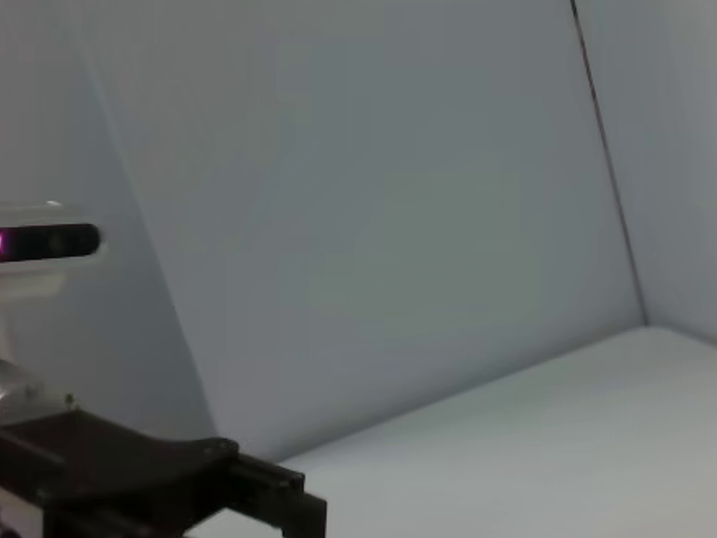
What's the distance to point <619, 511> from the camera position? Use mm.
around 594 millimetres

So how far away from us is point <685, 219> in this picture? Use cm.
around 79.2 centimetres

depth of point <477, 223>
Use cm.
around 84.2 centimetres

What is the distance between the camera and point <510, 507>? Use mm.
around 638 millimetres

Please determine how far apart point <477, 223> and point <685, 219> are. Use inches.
around 6.7 inches

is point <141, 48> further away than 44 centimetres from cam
yes

